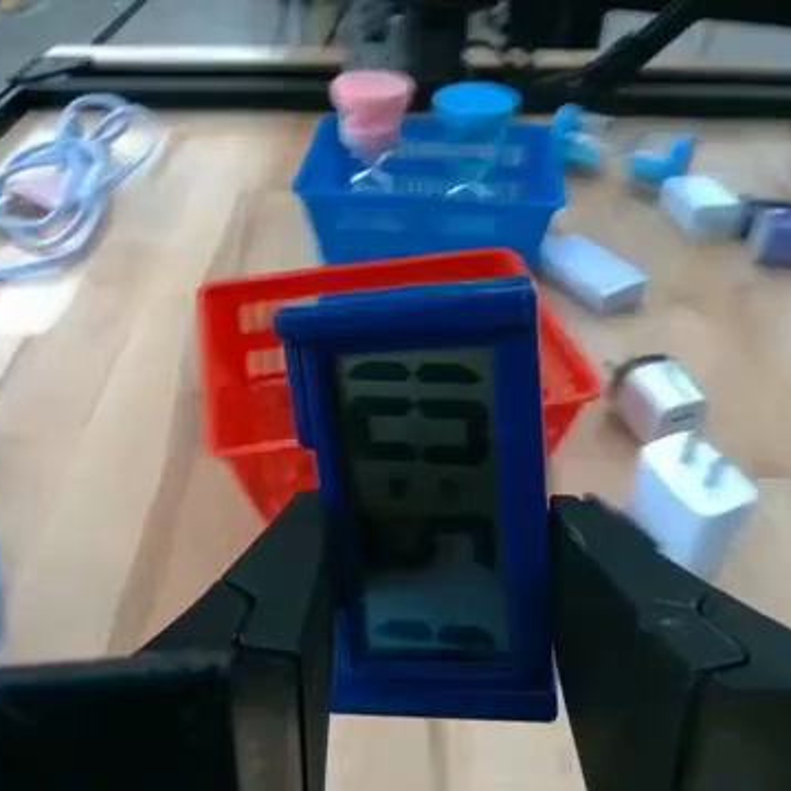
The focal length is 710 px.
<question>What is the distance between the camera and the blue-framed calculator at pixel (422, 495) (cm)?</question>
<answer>approx. 9.3 centimeters</answer>
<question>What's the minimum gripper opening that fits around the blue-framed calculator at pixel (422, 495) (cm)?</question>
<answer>approx. 2.9 centimeters</answer>
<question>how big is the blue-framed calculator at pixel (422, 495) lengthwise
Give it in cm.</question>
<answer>approx. 5.8 centimeters</answer>
